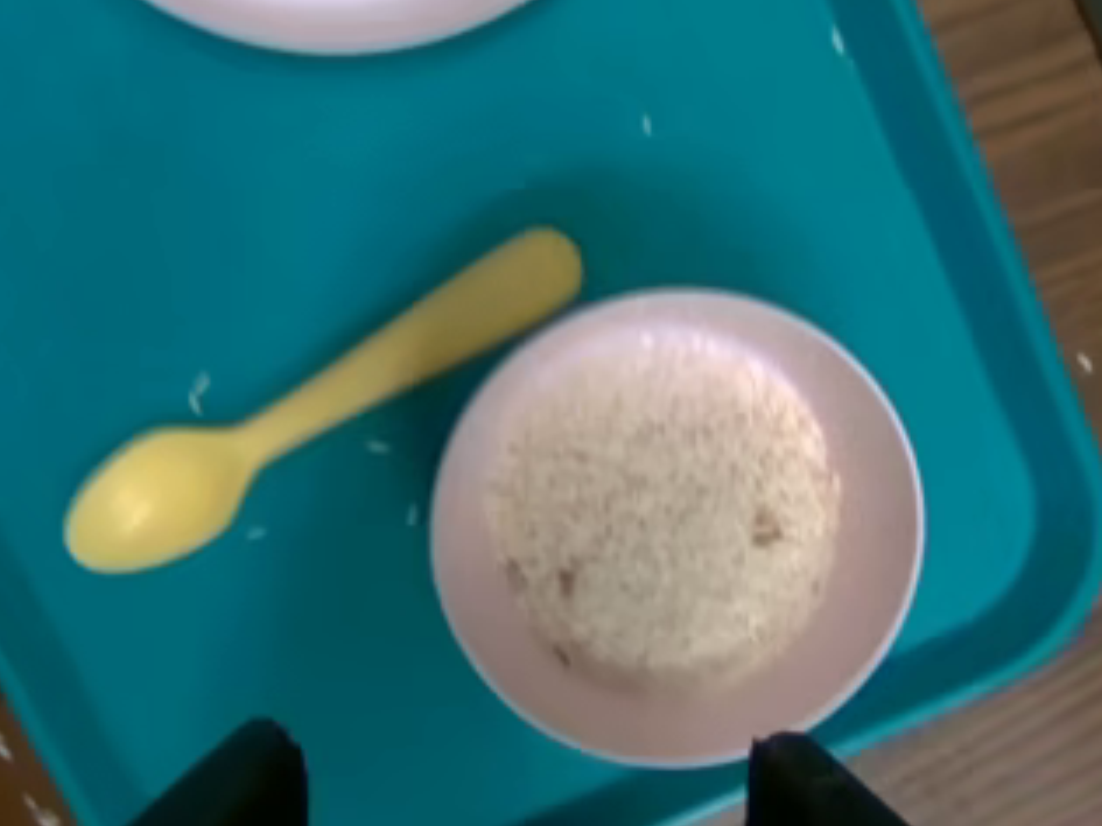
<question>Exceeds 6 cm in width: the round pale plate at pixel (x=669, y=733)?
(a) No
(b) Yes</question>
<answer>(b) Yes</answer>
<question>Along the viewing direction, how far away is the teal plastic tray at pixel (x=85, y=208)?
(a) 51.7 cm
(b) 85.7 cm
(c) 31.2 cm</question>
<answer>(c) 31.2 cm</answer>
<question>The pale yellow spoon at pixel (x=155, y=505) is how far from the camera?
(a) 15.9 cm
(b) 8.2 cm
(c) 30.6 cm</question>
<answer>(c) 30.6 cm</answer>
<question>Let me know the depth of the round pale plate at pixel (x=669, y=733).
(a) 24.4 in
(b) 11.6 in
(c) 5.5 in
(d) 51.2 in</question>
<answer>(b) 11.6 in</answer>
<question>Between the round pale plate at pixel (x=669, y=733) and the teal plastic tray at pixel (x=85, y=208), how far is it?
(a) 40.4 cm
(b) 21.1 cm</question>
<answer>(b) 21.1 cm</answer>
